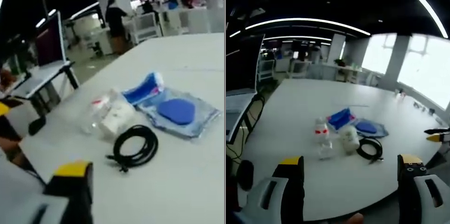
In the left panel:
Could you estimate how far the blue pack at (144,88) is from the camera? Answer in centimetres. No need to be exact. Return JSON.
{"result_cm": 45}
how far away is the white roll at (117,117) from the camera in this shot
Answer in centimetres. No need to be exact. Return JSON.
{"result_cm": 38}
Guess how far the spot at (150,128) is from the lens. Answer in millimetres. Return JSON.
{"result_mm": 375}
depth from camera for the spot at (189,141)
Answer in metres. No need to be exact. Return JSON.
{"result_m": 0.29}
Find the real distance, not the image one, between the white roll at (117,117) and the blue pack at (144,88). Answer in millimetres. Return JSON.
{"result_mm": 137}
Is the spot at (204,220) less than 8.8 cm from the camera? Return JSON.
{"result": false}
